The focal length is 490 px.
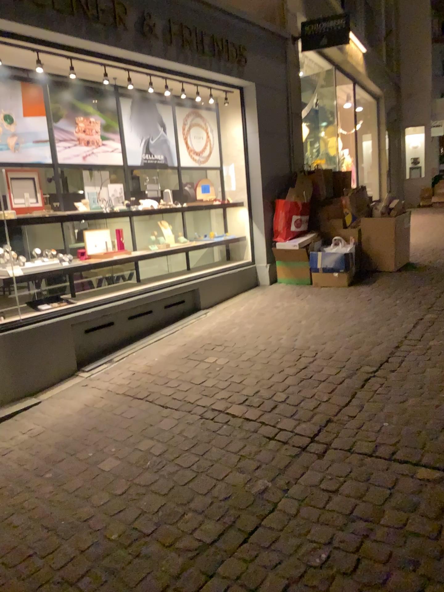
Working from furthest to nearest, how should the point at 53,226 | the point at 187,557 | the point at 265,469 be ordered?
the point at 53,226, the point at 265,469, the point at 187,557

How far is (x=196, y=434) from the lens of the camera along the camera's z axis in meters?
2.69

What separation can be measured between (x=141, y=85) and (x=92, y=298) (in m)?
2.11

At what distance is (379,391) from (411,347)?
743 mm

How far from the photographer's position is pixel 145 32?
4.05 meters

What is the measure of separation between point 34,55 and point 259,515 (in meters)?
3.45

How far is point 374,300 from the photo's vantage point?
457 cm

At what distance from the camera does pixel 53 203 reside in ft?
13.4

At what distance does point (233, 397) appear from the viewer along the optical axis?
3.06m

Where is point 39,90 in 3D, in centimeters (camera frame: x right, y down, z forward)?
(-144, -158, 389)

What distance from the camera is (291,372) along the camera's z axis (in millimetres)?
3311

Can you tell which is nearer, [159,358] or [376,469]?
[376,469]

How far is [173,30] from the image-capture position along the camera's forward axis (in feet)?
14.1

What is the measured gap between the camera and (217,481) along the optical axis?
7.44 ft

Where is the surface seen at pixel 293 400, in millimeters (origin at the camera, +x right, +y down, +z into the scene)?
(434, 660, 2936)

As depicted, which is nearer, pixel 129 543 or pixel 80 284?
pixel 129 543

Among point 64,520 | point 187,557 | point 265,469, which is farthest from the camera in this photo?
point 265,469

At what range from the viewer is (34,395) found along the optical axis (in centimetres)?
346

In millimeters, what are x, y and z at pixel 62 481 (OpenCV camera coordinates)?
(-775, 936, 2406)

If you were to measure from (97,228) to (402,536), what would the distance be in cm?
357

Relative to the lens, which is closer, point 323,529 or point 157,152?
point 323,529

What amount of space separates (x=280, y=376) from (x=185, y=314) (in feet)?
6.04

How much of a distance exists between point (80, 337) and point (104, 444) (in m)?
1.39
